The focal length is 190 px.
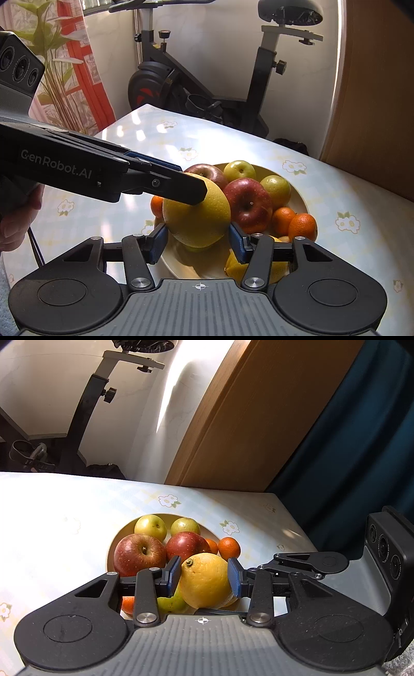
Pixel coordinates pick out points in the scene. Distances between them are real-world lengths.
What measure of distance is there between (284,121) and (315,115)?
0.184 m

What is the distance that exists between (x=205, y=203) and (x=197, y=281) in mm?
71

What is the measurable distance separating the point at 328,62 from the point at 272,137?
55.9 centimetres

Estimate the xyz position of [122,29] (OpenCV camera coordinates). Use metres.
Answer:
(-0.491, -0.980, 0.896)

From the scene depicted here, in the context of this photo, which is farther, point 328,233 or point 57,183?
point 328,233

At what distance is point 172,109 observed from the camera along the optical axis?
935mm

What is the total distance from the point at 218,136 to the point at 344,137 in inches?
10.27

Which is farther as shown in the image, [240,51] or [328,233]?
[240,51]

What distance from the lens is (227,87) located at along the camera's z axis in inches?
39.59

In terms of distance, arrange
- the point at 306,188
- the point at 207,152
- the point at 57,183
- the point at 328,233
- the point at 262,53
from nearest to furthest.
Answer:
the point at 57,183, the point at 328,233, the point at 306,188, the point at 207,152, the point at 262,53

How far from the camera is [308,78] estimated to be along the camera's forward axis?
706 mm

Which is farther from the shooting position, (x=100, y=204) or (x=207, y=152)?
(x=207, y=152)

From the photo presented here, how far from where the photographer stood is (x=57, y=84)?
547mm

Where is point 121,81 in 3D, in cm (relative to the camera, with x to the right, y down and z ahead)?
(-50.9, -67.1, 109.7)

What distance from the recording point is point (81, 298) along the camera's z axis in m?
0.044

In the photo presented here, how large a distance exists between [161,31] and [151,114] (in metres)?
0.489

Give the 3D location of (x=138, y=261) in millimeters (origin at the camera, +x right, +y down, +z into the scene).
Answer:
(-25, 33, 72)

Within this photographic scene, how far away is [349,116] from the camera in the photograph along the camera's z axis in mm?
246

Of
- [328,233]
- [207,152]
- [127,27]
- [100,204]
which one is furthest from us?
[127,27]

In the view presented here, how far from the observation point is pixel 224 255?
220 millimetres

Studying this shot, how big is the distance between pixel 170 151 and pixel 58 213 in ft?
0.869

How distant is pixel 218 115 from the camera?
25.72 inches

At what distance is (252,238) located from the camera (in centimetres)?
10.1
